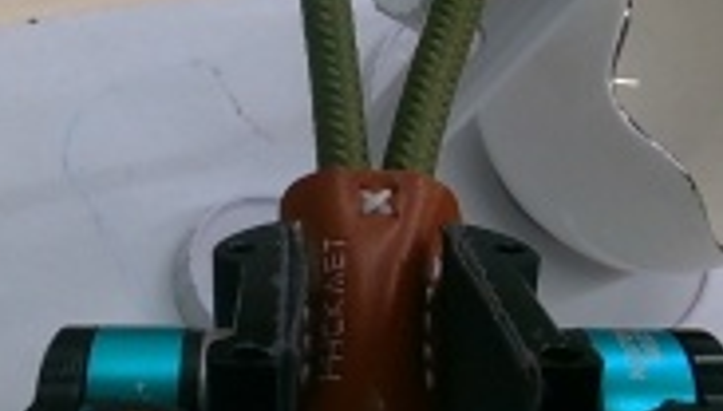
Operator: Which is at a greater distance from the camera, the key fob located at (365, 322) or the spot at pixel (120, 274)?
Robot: the spot at pixel (120, 274)
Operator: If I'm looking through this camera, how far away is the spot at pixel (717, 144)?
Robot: ~359 millimetres
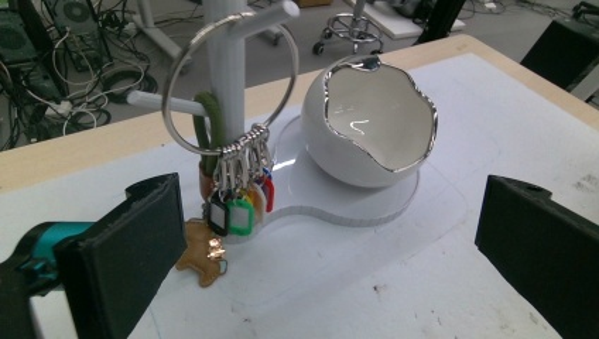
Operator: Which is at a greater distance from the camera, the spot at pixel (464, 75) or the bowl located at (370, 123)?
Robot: the spot at pixel (464, 75)
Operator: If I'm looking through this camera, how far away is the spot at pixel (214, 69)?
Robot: ~168 millimetres
